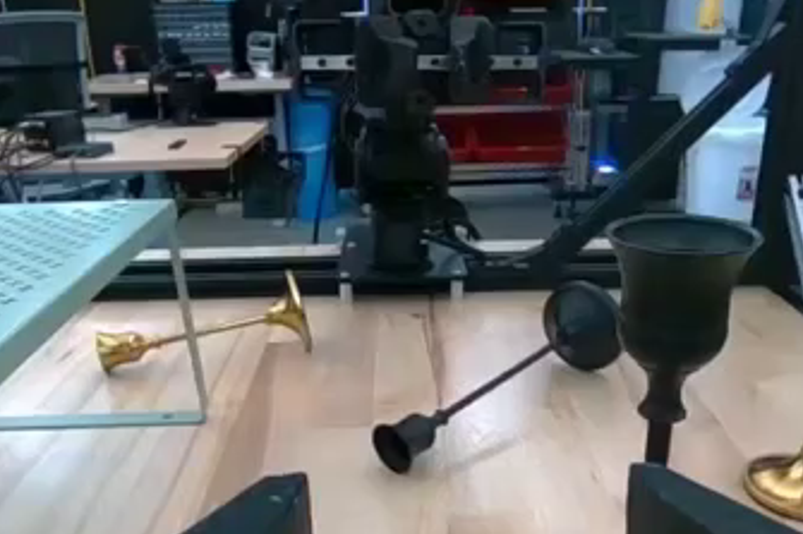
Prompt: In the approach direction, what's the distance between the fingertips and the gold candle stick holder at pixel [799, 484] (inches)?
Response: 11.1 inches

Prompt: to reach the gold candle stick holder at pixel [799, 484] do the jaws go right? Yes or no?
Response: yes

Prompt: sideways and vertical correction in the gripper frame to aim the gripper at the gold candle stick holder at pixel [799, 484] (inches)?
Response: right: 8.1 inches, down: 5.9 inches

